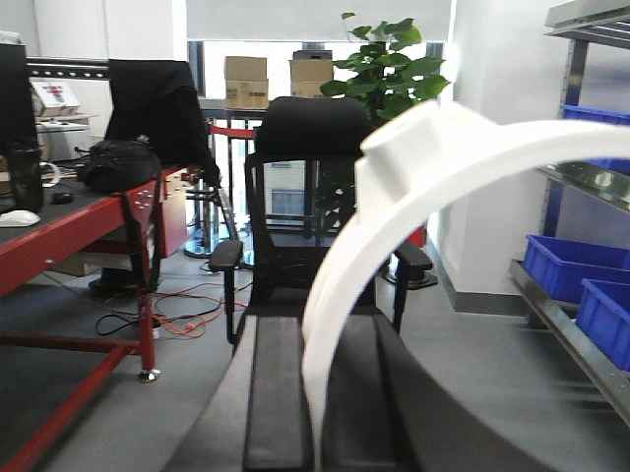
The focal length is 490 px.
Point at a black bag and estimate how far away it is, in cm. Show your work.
Pixel: (117, 162)
Edges: (77, 173), (156, 156)
Size in the image = sqrt((156 - 77)^2 + (173 - 156)^2) = 81 px
Physical size: about 27.5 cm
Distance = focal length * physical size / size in the image = 490 * 27.5 / 81 = 166.4 cm
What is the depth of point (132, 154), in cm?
168.5
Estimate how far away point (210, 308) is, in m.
2.446
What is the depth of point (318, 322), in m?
0.083
